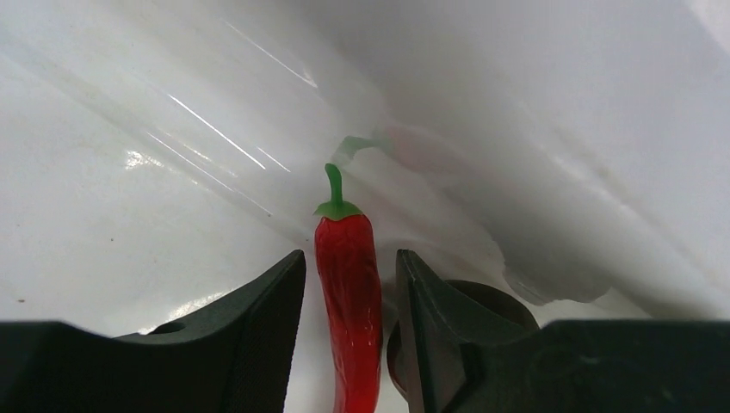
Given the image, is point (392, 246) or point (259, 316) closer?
point (259, 316)

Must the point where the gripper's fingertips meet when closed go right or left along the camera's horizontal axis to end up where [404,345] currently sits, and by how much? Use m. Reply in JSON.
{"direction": "right", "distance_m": 0.019}

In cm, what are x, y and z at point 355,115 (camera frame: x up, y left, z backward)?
(4.3, 0.6, -16.8)

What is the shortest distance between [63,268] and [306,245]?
0.340 ft

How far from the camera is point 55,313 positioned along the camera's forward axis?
0.527 feet

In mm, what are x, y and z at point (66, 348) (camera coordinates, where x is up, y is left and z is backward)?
(-13, 28, -34)

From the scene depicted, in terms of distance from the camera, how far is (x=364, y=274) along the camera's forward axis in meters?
0.153

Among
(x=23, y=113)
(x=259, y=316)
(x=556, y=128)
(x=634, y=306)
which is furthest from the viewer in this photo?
(x=634, y=306)

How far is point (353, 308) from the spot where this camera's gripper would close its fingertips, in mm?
22

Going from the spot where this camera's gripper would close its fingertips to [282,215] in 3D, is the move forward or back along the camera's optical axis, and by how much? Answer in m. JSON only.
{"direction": "forward", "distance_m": 0.021}

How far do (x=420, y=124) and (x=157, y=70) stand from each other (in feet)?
0.372

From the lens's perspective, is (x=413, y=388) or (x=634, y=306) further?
(x=634, y=306)

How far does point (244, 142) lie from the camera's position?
16.1cm

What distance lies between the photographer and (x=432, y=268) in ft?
0.618

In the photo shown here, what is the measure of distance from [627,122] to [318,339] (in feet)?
0.639

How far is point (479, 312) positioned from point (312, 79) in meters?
0.122

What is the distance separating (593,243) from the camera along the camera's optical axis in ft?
0.672

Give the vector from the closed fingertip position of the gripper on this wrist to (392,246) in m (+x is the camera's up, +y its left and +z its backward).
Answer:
(0.001, -0.019, -0.033)

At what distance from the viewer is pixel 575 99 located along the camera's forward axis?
0.186m

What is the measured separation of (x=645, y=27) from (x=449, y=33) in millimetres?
106

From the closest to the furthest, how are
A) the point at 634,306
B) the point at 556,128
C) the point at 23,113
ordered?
the point at 23,113 < the point at 556,128 < the point at 634,306

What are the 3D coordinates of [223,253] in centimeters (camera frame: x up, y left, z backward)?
(-1.9, 6.6, -16.9)

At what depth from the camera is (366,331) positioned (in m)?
0.157

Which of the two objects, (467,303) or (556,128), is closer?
(467,303)

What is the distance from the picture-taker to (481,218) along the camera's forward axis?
0.620 feet

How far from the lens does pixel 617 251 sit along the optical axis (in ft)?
0.685

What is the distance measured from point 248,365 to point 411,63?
142mm
